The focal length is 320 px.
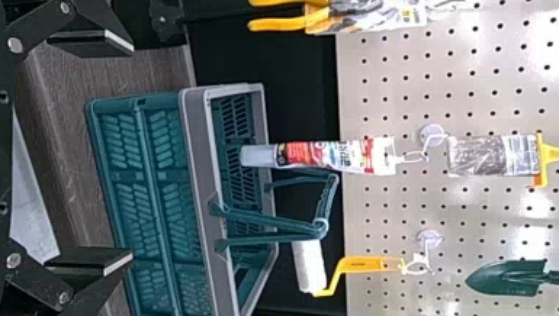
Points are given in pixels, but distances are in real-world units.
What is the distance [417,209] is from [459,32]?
0.881 ft

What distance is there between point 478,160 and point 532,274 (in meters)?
0.18

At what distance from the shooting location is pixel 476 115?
0.45 m

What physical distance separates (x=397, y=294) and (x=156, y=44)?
589mm

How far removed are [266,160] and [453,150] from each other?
23.8 centimetres

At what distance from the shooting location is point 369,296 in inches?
22.73

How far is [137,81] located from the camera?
44.5 cm

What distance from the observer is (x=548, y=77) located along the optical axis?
0.41 m

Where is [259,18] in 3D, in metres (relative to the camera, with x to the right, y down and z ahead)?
(-0.034, -0.237, 0.524)

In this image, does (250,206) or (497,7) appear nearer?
(497,7)

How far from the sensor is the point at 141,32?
453mm

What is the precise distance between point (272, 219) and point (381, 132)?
247 mm

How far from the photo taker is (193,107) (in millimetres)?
325

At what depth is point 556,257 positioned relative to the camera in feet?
1.56

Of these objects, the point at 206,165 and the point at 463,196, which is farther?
the point at 463,196

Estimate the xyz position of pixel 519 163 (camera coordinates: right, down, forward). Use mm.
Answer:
(279, 6, 366)

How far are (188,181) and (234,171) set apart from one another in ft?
0.62

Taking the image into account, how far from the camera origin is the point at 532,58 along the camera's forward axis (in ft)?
1.35

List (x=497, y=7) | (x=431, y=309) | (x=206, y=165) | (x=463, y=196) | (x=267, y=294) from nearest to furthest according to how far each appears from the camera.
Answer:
1. (x=206, y=165)
2. (x=497, y=7)
3. (x=463, y=196)
4. (x=431, y=309)
5. (x=267, y=294)

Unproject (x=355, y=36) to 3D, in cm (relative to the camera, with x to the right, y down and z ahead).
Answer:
(11.1, -17.9, 46.0)

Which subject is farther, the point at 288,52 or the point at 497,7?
the point at 288,52

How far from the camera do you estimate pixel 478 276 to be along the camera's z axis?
1.373 feet

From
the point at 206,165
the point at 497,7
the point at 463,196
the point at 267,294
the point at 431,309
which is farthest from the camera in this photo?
the point at 267,294
